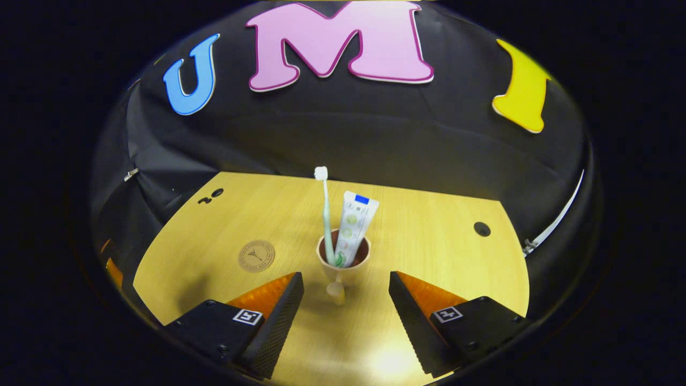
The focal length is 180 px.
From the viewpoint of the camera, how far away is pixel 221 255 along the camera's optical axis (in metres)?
0.31

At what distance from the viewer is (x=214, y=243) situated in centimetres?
33.6

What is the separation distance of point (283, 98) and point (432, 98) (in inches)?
12.01

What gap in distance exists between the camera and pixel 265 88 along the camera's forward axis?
0.27m

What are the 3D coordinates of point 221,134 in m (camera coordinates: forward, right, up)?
(0.413, -0.394, 0.227)

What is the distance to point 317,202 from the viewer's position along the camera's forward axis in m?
0.46

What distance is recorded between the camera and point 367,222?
22.7 centimetres

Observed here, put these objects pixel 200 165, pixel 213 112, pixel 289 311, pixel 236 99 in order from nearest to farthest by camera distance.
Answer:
1. pixel 289 311
2. pixel 236 99
3. pixel 213 112
4. pixel 200 165

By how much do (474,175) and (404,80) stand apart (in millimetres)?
314

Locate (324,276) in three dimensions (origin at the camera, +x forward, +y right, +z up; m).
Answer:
(0.284, -0.036, -0.166)

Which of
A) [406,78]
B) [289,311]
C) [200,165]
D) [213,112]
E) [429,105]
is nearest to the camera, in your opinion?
[289,311]

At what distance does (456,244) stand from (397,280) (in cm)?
28.8

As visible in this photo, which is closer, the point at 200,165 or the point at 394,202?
the point at 394,202

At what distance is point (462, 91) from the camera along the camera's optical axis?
20.4 cm

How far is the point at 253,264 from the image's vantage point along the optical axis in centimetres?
30.0

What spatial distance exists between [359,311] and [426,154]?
38.6 cm

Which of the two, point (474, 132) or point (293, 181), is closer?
point (474, 132)

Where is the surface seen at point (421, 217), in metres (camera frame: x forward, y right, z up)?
(0.391, 0.191, -0.056)

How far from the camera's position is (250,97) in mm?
296

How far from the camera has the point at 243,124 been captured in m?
0.37

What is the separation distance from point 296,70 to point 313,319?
0.50 m

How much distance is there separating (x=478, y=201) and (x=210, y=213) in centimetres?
84.3

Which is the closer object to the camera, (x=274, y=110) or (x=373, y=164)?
(x=274, y=110)
